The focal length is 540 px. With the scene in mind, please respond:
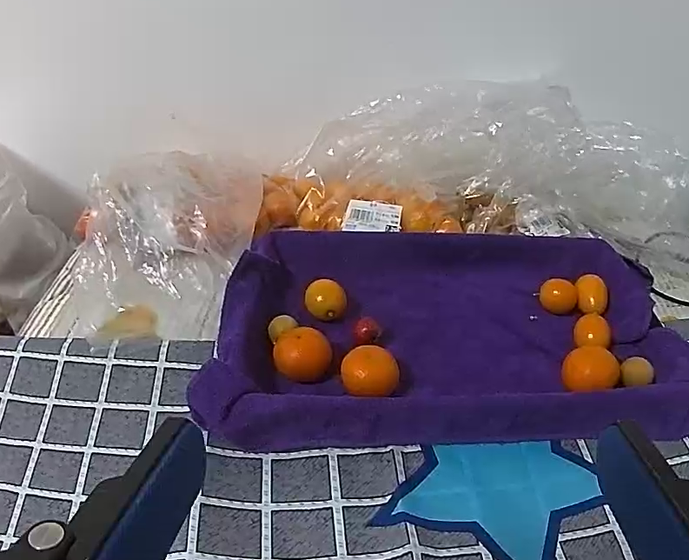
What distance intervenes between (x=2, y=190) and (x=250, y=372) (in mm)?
409

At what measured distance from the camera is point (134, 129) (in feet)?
1.975

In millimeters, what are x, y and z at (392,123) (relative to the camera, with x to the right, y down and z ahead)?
(48, -164, 542)

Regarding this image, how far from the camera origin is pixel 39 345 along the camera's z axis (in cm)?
38.2

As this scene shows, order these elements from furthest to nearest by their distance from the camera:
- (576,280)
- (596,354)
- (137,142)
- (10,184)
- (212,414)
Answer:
(137,142) → (10,184) → (576,280) → (596,354) → (212,414)

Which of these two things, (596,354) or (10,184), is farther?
(10,184)

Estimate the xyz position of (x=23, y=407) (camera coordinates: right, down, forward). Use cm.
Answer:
(-24.4, 9.4, 34.2)

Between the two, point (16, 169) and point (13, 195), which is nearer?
point (13, 195)

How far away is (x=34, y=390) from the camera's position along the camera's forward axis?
0.354 m

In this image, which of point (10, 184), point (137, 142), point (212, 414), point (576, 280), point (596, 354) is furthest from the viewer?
point (137, 142)

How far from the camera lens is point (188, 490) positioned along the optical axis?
100 mm

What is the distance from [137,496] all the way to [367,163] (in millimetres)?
501

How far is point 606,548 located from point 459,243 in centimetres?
29.9

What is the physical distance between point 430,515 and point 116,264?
0.332 m

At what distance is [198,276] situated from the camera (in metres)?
0.463

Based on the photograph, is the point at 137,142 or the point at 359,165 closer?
the point at 359,165

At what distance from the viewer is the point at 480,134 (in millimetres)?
551

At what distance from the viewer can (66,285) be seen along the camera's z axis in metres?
0.480

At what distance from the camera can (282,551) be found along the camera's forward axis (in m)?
0.272

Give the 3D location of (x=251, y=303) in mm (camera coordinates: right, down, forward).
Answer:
(-70, 18, 399)

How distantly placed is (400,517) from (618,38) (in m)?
0.548

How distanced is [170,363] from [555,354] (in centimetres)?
29.7

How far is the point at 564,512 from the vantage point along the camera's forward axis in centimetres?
28.4
